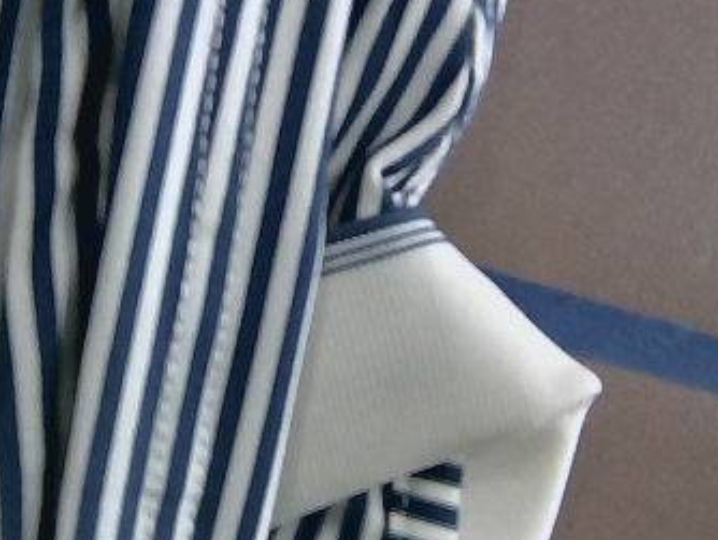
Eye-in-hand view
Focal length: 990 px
Of the two, the spot at (489, 11) and the spot at (160, 22), the farther is the spot at (489, 11).
From where the picture was taken, the spot at (566, 108) is about 16.9 cm away.
The depth of the spot at (656, 183) is 17.7 cm.
